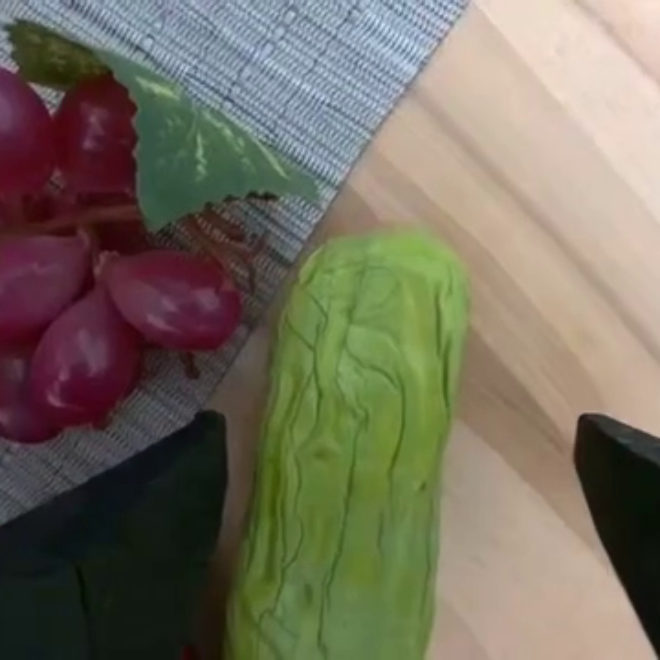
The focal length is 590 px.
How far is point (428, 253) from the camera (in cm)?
10.8
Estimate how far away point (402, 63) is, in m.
0.128
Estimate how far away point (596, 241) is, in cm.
12.9
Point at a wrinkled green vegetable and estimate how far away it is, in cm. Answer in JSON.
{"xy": [351, 440], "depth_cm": 10.2}
